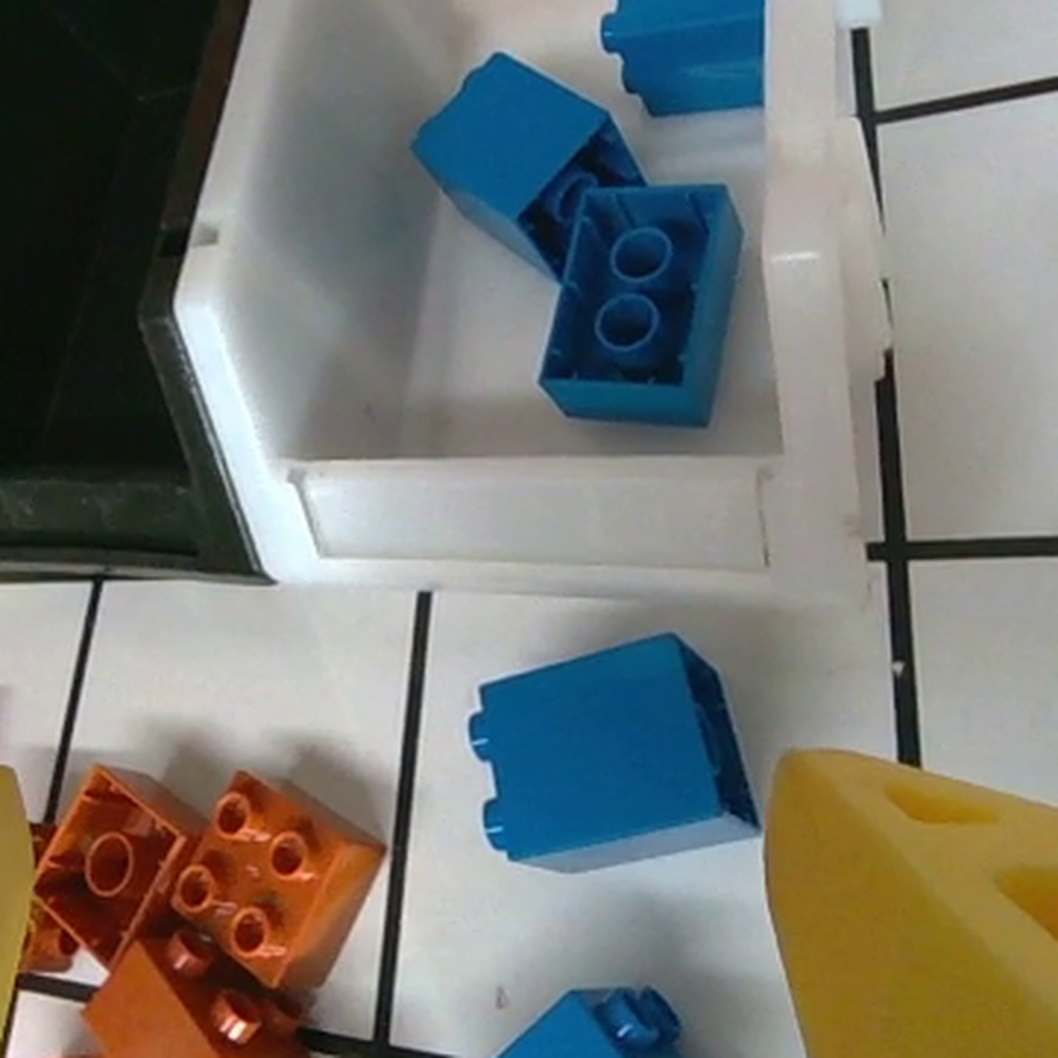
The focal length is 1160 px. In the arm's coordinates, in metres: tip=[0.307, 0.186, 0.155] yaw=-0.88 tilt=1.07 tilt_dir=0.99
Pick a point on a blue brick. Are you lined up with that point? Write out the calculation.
Blue brick: at (608, 748)
Where the gripper would land if it went straight down: (782, 947)
Error right in the picture: about -0.017 m
Error up in the picture: about 0.031 m
Picture right, in the arm's axes = (cos(yaw), sin(yaw)) = (cos(-0.88), sin(-0.88)) = (0.637, -0.771)
Picture up, in the arm's axes = (-sin(yaw), cos(yaw)) = (0.771, 0.637)
Move = error right * picture right + error up * picture up = -0.017 * (0.637, -0.771) + 0.031 * (0.771, 0.637) = (0.013, 0.033) m
New position = tip + move = (0.307, 0.186) + (0.013, 0.033) = (0.320, 0.219) m
Length of the move = sqrt(0.013^2 + 0.033^2) = 0.035 m
Lined up (within 0.02 m)? 0.035 >= 0.02, so no
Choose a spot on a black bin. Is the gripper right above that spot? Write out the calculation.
Black bin: at (30, 238)
Where the gripper would land if it went straight down: (782, 947)
Error right in the picture: about -0.171 m
Error up in the picture: about 0.195 m
Picture right, in the arm's axes = (cos(yaw), sin(yaw)) = (cos(-0.88), sin(-0.88)) = (0.637, -0.771)
Picture up, in the arm's axes = (-sin(yaw), cos(yaw)) = (0.771, 0.637)
Move = error right * picture right + error up * picture up = -0.171 * (0.637, -0.771) + 0.195 * (0.771, 0.637) = (0.041, 0.256) m
New position = tip + move = (0.307, 0.186) + (0.041, 0.256) = (0.348, 0.442) m
Length of the move = sqrt(0.041^2 + 0.256^2) = 0.259 m
Lined up (within 0.02 m)? 0.259 >= 0.02, so no
